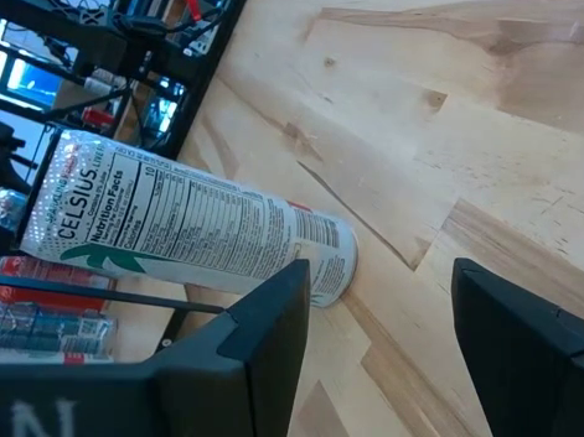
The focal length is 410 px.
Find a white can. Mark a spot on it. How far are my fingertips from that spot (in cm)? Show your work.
Where the fingertips would meet: pixel (389, 284), depth ≈ 10.9 cm
White can: pixel (138, 214), depth ≈ 16.6 cm
Forward = object depth - fingertip depth = 16.6 - 10.9 = 5.7 cm
Right of the fingertips ≈ -9.8 cm
Down from the fingertips ≈ -1.9 cm
Total distance = √(forward² + right² + down²) = √(5.7² + (-9.8)² + (-1.9)²) = 11.5 cm
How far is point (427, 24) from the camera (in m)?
0.254
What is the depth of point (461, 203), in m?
0.196
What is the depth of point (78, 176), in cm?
15.4
